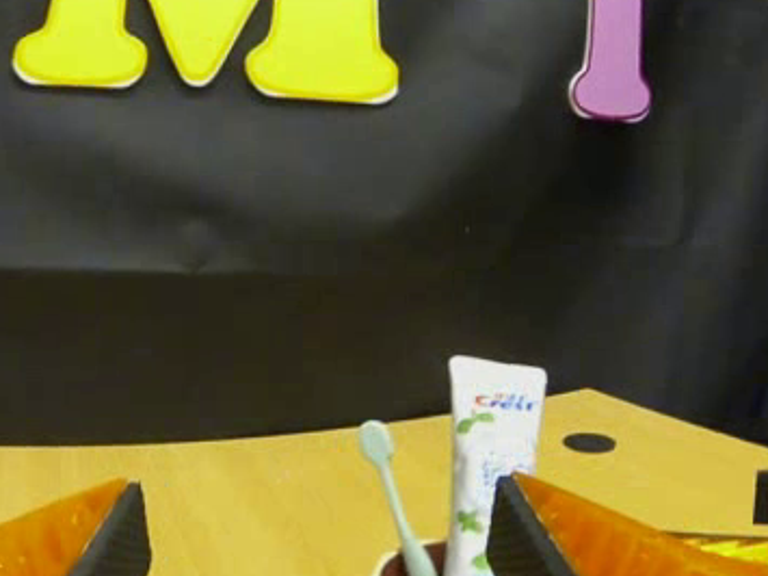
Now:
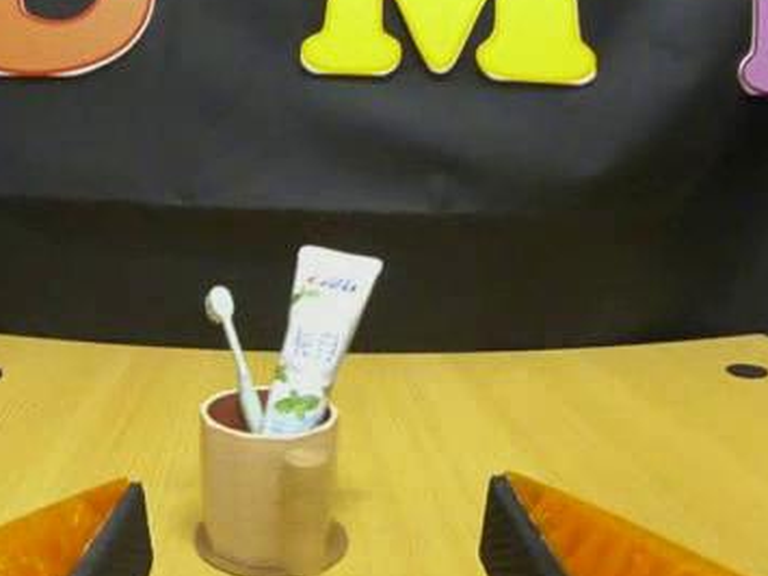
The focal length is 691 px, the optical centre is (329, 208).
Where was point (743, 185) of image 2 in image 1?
[566, 224]
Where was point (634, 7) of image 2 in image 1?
[448, 11]
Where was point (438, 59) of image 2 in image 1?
[195, 68]
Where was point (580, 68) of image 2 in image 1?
[378, 82]
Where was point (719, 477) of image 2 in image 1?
out of view
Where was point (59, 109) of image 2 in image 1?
out of view
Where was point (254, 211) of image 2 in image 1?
out of view
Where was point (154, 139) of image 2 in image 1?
out of view
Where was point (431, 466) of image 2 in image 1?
out of view
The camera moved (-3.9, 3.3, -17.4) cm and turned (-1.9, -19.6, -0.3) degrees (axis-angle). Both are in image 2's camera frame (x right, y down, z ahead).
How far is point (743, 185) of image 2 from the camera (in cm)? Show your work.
Same point in image 1: (566, 224)
Lens distortion: too large to triangulate
Depth ~ 76.5 cm
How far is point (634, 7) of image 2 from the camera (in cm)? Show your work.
Same point in image 1: (448, 11)
Lens distortion: too large to triangulate
Depth ~ 74.5 cm
